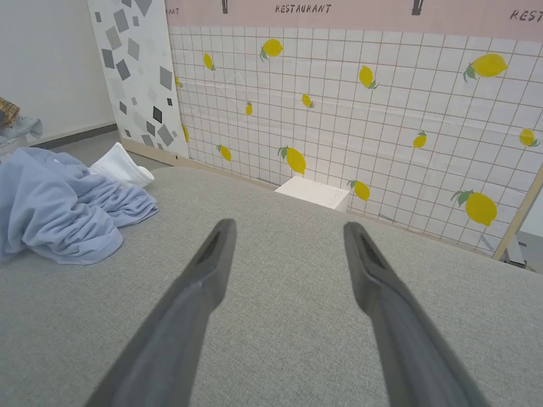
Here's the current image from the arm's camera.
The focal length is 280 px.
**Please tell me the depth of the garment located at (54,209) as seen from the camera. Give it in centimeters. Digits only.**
32.1

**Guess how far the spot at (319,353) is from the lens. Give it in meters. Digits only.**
0.237

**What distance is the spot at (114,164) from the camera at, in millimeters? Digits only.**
450

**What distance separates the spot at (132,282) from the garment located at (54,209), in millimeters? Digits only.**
127

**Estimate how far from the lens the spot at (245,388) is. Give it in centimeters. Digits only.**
21.4

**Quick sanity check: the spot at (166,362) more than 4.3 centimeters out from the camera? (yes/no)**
Yes.

